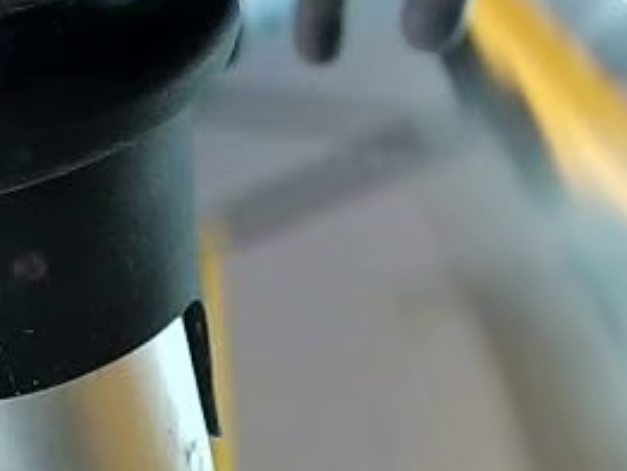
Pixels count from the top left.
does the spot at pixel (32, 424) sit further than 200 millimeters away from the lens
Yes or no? No
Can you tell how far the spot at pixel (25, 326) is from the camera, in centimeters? 7.5 centimeters
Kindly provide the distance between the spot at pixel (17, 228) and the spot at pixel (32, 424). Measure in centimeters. 2.7 centimeters
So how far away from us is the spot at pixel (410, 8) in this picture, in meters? 0.187 meters
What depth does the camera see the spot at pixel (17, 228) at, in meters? 0.067 meters
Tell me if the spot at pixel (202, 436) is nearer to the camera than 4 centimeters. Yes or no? No
